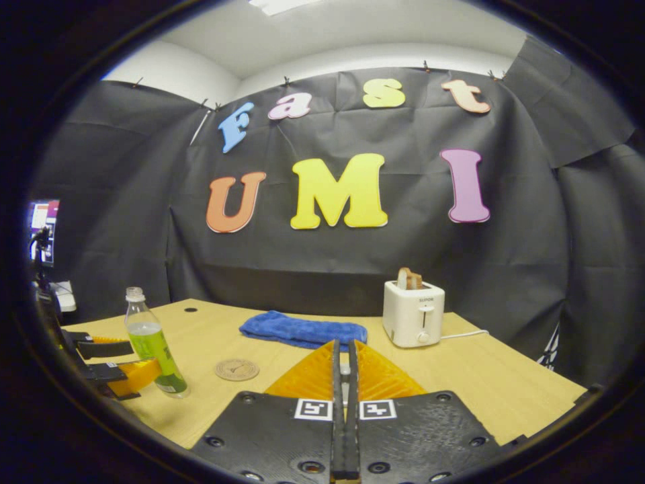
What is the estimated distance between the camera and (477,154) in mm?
565

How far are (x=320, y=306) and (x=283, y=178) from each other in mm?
593

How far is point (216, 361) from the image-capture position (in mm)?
367

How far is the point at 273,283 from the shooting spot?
2.611 feet

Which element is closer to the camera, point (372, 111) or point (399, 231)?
point (399, 231)

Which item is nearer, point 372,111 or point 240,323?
point 240,323

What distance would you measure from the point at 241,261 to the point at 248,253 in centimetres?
5.3

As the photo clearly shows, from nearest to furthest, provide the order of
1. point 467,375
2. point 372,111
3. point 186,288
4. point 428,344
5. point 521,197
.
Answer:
point 467,375, point 428,344, point 521,197, point 372,111, point 186,288

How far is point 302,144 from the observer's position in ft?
2.785

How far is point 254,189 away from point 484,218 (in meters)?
0.918

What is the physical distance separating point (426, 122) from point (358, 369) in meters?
0.954

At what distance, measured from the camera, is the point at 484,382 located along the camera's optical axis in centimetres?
21.7

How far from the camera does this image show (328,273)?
740 millimetres

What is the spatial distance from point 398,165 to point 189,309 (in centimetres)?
103.9

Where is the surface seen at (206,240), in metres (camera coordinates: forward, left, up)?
(0.916, 0.555, 0.013)

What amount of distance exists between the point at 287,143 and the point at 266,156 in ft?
0.388

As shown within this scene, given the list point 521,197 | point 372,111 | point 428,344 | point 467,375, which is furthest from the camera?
point 372,111

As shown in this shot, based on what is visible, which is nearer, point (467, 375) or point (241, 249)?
point (467, 375)

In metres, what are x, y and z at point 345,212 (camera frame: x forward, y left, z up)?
(0.756, -0.079, 0.119)

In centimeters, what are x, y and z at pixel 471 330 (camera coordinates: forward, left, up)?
(46.7, -43.3, -29.8)

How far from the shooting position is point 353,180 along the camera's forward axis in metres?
0.753

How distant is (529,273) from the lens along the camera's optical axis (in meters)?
0.484

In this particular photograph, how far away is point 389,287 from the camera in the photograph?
22.24 inches
